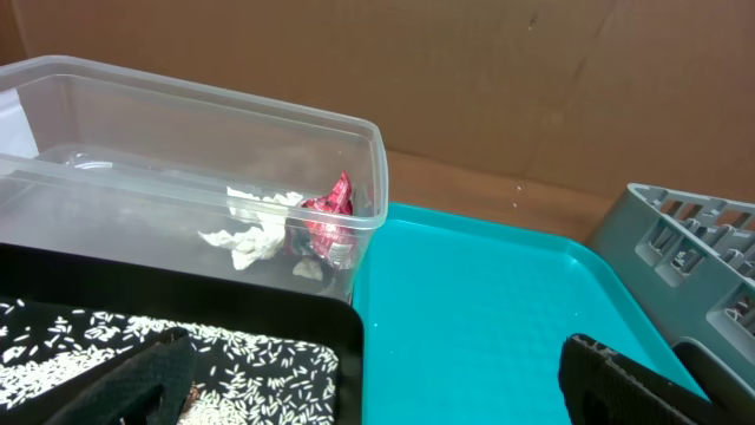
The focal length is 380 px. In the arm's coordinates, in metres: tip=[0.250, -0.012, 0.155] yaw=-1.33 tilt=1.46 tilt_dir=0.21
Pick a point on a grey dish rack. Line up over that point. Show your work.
Grey dish rack: pixel (673, 237)
Spot straight below the gripper: below the image
Gap right in the image: about 0.344 m
Gap up in the image: about 0.267 m
Image right, in the arm's axes = (cos(yaw), sin(yaw)) = (cos(-1.33), sin(-1.33)) = (0.238, -0.971)
Image up, in the arm's axes = (-sin(yaw), cos(yaw)) = (0.971, 0.238)
Move = gap right * image right + gap up * image up = 0.344 * (0.238, -0.971) + 0.267 * (0.971, 0.238) = (0.341, -0.270) m
New position = tip + move = (0.250, -0.012) + (0.341, -0.270) = (0.591, -0.282) m
Length of the move = sqrt(0.341^2 + (-0.270)^2) = 0.435 m
Already lined up (within 0.02 m)? 0.435 >= 0.02, so no
